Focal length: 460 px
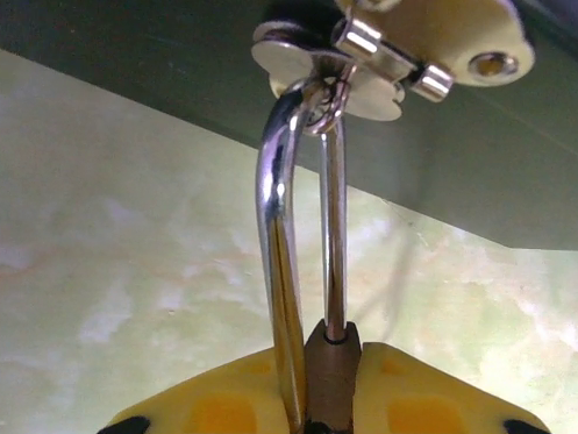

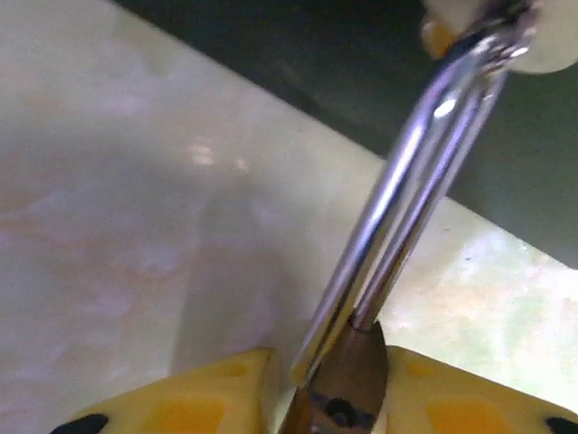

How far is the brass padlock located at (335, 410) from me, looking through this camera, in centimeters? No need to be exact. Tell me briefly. The camera sees the brass padlock located at (335, 410) at a depth of 7 cm.
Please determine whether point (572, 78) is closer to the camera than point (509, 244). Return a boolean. true
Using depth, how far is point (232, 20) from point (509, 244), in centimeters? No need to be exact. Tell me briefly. The straight-line distance between point (232, 20) and point (509, 244) is 10 cm.
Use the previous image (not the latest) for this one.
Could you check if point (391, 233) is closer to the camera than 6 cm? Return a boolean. false
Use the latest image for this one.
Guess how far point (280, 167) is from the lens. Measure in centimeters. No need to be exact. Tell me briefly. The estimated depth of point (280, 167) from the camera is 10 cm.
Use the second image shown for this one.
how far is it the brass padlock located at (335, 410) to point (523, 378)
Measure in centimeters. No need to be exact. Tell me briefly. The distance separating the brass padlock located at (335, 410) and point (523, 378) is roughly 9 cm.
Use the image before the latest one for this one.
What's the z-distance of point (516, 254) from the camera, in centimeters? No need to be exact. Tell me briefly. The z-distance from the camera to point (516, 254) is 16 cm.
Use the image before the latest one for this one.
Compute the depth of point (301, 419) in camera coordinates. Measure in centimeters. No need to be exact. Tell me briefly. The estimated depth of point (301, 419) from the camera is 7 cm.
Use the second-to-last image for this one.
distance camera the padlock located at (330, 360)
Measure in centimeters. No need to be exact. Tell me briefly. In camera coordinates, the padlock located at (330, 360) has a depth of 8 cm.
